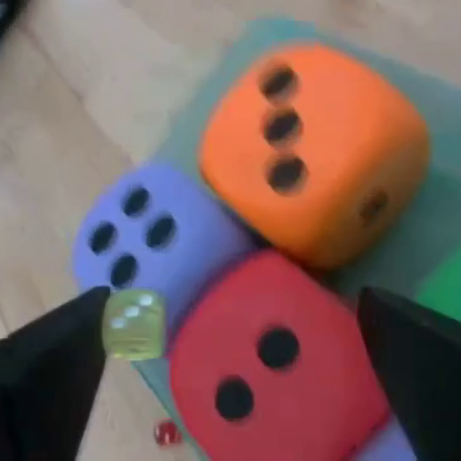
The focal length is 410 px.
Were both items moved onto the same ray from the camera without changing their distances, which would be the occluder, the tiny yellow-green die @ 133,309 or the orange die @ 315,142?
the tiny yellow-green die
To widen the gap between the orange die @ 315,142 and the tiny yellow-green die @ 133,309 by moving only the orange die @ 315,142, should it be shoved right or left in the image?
right
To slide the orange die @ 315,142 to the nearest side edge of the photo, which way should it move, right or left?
right
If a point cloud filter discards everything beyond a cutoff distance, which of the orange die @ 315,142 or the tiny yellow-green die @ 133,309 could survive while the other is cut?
the tiny yellow-green die
